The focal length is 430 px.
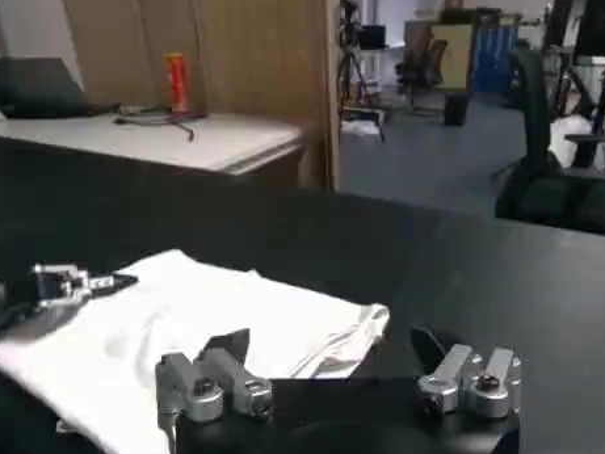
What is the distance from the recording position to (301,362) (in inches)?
13.61

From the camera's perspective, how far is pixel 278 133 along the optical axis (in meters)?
1.307

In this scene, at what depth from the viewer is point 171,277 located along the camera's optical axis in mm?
488

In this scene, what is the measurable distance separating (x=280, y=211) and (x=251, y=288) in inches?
10.60

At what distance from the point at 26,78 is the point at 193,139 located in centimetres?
74.3

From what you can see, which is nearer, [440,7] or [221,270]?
[221,270]

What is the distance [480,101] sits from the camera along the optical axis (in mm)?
6476

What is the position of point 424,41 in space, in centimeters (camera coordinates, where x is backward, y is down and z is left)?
(-622.7, -271.1, -178.6)

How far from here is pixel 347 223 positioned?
65.3 centimetres

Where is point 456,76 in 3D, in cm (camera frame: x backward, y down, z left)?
(-624.2, -220.4, -225.7)

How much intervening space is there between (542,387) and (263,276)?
311mm

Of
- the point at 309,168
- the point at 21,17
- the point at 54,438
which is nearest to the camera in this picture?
the point at 54,438

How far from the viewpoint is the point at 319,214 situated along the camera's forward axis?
69.0cm

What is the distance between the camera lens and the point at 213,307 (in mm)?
421

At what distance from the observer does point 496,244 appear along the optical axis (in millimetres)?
568

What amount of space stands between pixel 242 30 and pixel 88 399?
61.41 inches

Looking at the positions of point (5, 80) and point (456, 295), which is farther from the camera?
point (5, 80)

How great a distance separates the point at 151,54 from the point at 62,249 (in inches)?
67.30

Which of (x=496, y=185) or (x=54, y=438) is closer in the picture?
(x=54, y=438)

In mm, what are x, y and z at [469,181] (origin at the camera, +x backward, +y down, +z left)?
(-3344, -356, -1314)

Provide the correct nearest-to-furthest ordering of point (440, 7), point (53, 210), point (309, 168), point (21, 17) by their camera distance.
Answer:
point (53, 210)
point (309, 168)
point (21, 17)
point (440, 7)

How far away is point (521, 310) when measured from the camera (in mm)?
434

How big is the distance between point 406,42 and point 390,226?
255.87 inches
